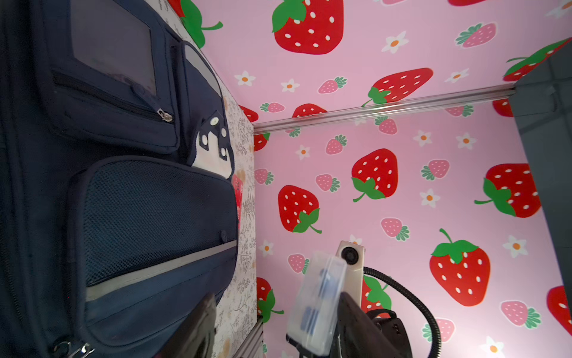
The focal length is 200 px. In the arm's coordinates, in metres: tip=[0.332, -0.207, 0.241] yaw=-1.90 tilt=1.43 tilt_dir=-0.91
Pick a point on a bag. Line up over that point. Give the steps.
Bag: pixel (120, 220)
Spot straight below the gripper: (53, 307)
Offset right in the picture: about 0.020 m
Offset up in the picture: about 0.061 m
Picture right, in the arm's axes = (cos(yaw), sin(yaw)) = (cos(-1.90), sin(-1.90)) = (-0.323, -0.946)
Picture up, in the arm's axes = (-sin(yaw), cos(yaw)) = (0.946, -0.323)
Move = offset right * picture right + offset up * picture up = 0.020 * (-0.323, -0.946) + 0.061 * (0.946, -0.323) = (0.051, -0.039) m
Goal = tip + move = (0.332, -0.207) + (0.051, -0.039) = (0.383, -0.246) m
Distance to move = sqrt(0.051^2 + (-0.039)^2) = 0.064 m
Lined up already (within 0.02 m)? 0.064 >= 0.02, so no
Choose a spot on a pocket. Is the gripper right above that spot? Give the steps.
Pocket: pixel (153, 221)
Spot straight below the gripper: (53, 307)
Offset right in the picture: about 0.053 m
Offset up in the picture: about 0.071 m
Picture right, in the arm's axes = (cos(yaw), sin(yaw)) = (cos(-1.90), sin(-1.90)) = (-0.323, -0.946)
Picture up, in the arm's axes = (-sin(yaw), cos(yaw)) = (0.946, -0.323)
Move = offset right * picture right + offset up * picture up = 0.053 * (-0.323, -0.946) + 0.071 * (0.946, -0.323) = (0.050, -0.073) m
Goal = tip + move = (0.332, -0.207) + (0.050, -0.073) = (0.382, -0.280) m
Distance to move = sqrt(0.050^2 + (-0.073)^2) = 0.088 m
Lined up (within 0.02 m)? 0.088 >= 0.02, so no
